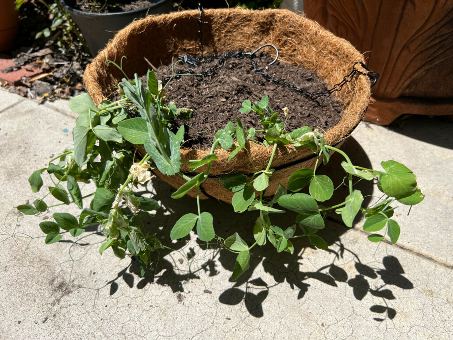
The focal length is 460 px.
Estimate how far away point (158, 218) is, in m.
0.574
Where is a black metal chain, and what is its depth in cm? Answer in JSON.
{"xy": [265, 74], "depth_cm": 61.4}
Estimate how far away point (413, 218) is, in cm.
56.3
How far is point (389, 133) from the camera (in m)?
0.674
